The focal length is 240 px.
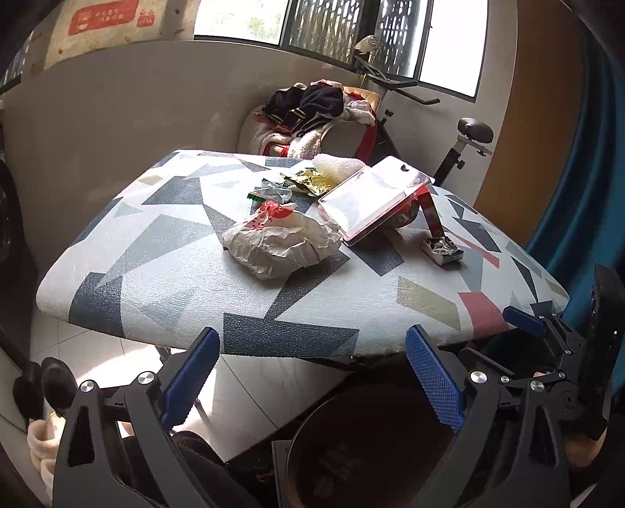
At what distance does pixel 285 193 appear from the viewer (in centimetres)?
38.8

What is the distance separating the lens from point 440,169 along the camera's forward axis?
3.566ft

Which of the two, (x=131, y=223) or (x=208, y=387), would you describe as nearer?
(x=131, y=223)

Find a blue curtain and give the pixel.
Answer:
(586, 195)

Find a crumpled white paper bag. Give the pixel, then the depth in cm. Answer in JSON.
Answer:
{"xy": [279, 244], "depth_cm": 24.3}

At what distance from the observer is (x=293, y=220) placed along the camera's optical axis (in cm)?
25.8

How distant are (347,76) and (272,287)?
182.2 cm

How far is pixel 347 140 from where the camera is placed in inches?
39.59

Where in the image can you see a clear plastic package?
(373, 197)

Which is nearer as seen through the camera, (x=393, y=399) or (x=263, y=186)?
(x=393, y=399)

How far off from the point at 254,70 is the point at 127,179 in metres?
0.881

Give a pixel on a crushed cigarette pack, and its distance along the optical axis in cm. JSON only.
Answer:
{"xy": [443, 250], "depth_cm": 32.6}

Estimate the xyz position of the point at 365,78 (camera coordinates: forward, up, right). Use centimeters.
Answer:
(141.4, 138.3, 41.5)

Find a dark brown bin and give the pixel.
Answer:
[367,449]

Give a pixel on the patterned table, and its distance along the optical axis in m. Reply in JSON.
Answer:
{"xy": [164, 281], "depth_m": 0.209}

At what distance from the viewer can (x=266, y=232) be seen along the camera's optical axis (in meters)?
0.242

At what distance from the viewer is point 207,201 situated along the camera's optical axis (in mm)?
357

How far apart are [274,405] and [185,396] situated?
60.8 centimetres

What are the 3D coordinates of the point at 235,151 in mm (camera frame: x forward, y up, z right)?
(1232, 619, -430)

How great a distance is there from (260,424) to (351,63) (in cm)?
223.9

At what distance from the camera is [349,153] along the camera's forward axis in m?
1.085

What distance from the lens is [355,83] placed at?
1454mm

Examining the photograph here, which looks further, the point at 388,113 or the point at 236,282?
the point at 388,113
